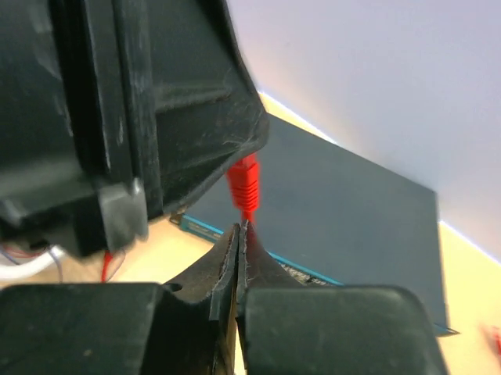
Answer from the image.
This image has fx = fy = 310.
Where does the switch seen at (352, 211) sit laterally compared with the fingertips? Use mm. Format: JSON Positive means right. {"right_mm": 180}
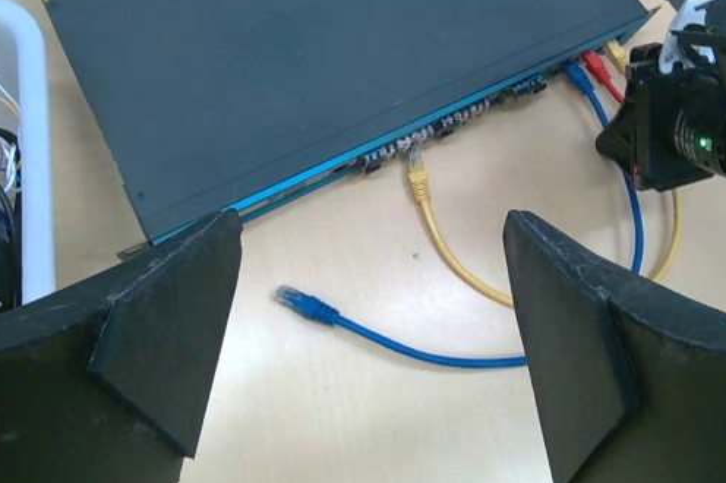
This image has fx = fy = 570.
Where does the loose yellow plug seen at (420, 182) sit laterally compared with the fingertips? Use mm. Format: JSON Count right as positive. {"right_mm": 25}
